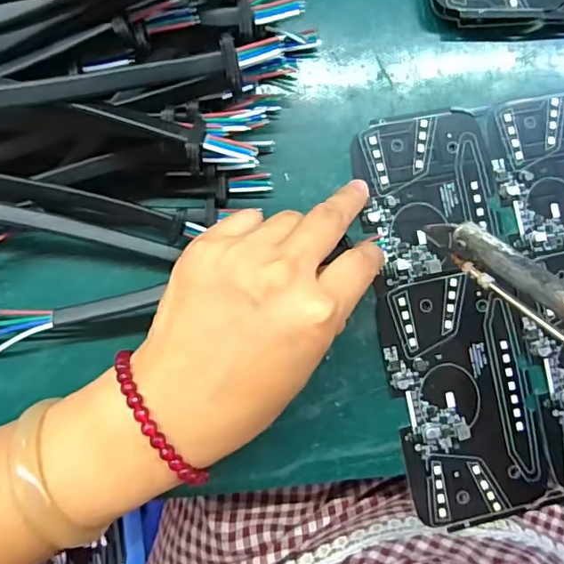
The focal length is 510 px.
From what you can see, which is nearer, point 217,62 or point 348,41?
point 217,62

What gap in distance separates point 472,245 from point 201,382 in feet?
0.429

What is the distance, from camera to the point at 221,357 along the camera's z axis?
0.671ft

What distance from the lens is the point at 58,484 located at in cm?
21.0

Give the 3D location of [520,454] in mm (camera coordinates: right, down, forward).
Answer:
(132, 93, 283)

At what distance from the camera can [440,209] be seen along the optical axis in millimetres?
275

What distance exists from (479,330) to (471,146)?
0.335ft

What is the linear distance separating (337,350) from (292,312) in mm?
91

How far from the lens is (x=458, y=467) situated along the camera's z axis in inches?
11.09

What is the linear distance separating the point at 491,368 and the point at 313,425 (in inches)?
4.01

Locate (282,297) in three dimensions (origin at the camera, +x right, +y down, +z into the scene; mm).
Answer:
(1, 5, 195)

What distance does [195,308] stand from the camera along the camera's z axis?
20.9 centimetres

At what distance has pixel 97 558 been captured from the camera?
804 millimetres

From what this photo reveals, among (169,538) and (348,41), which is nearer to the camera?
(348,41)

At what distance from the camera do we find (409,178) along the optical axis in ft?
0.902

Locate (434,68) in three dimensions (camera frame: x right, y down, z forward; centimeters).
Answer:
(8.7, -12.2, 27.4)

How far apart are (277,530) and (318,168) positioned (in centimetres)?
26.2

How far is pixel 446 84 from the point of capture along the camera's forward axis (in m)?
0.274

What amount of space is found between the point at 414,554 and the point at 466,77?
297 millimetres

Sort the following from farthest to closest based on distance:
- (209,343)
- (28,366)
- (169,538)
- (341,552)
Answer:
(169,538) > (341,552) > (28,366) > (209,343)

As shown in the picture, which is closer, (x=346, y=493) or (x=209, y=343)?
(x=209, y=343)

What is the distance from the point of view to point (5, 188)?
237 millimetres

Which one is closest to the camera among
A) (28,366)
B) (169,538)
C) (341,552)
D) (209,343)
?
(209,343)
